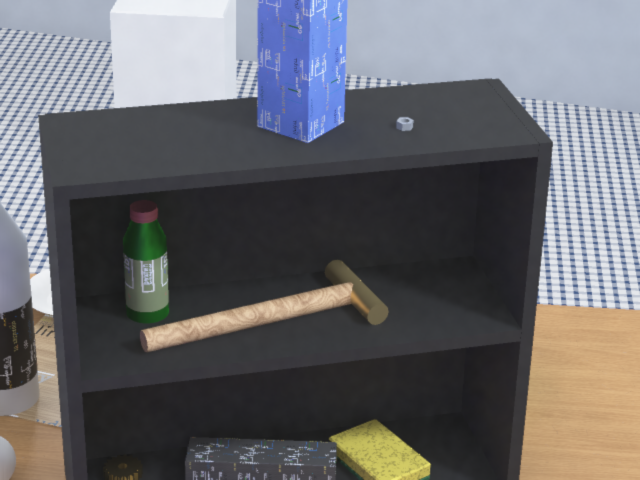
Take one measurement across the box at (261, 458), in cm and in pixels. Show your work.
Real size ≈ 17.8 cm
Edge pixels: (186, 458), (335, 458)
Size in the image = 335 - 186 = 149 px
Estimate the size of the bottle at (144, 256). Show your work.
Real size ≈ 14.2 cm
Edge pixels: (143, 200), (147, 322)
Size in the image = √((147 - 143)² + (322 - 200)²) = 122 px
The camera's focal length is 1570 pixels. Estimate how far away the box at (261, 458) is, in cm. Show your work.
Distance from the camera = focal length · real size / size in the image = 1570 · 17.8 / 149 = 187.6 cm
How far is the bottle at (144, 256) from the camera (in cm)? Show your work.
Distance from the camera = focal length · real size / size in the image = 1570 · 14.2 / 122 = 182.7 cm
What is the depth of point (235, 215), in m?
1.819
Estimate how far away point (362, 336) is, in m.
1.759
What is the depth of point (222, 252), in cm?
183.9
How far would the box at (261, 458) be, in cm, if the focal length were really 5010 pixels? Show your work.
Distance from the camera = focal length · real size / size in the image = 5010 · 17.8 / 149 = 598.5 cm
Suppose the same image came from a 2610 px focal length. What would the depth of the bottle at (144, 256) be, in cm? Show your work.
Distance from the camera = focal length · real size / size in the image = 2610 · 14.2 / 122 = 303.8 cm
